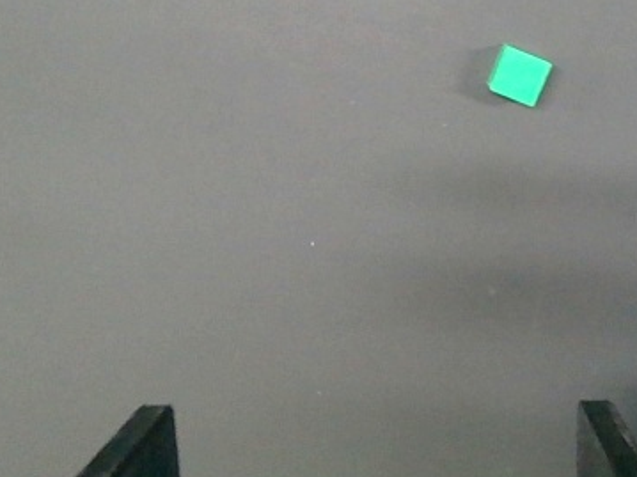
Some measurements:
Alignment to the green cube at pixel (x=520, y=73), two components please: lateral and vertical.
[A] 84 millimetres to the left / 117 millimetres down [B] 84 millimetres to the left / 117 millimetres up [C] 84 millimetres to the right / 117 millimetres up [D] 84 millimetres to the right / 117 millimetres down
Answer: C
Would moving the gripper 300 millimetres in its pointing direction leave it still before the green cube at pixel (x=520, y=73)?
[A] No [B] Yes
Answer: B
